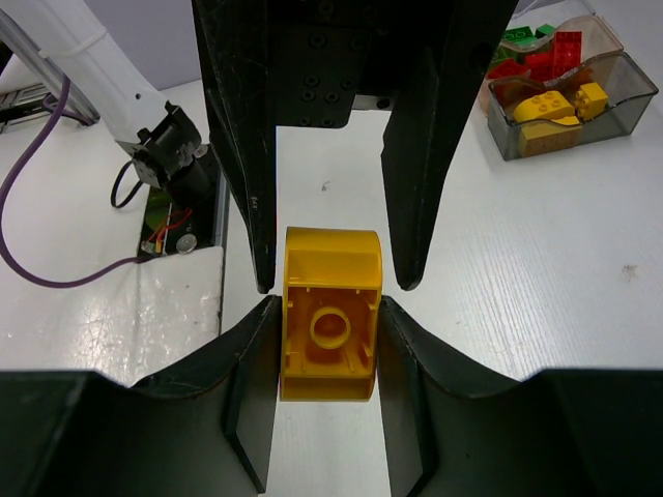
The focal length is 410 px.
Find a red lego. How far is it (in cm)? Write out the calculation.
Position in the image: (567, 46)
Opposite edges: (567, 32), (567, 70)
Apparent span = 70 − 32 = 38 px
True span ≈ 5.0 cm
Depth = focal length × true span ÷ apparent span = 410 × 5.0 ÷ 38 = 53.9 cm
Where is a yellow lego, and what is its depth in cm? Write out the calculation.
Position in the image: (333, 273)
Opposite edges: (328, 398), (334, 230)
Apparent span = √((334 − 328)² + (398 − 230)²) = 168 px
True span ≈ 5.6 cm
Depth = focal length × true span ÷ apparent span = 410 × 5.6 ÷ 168 = 13.7 cm
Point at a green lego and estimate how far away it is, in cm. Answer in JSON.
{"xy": [544, 30], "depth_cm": 56.7}
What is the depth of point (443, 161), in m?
0.133
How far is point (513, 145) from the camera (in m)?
0.487
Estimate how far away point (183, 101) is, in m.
0.730
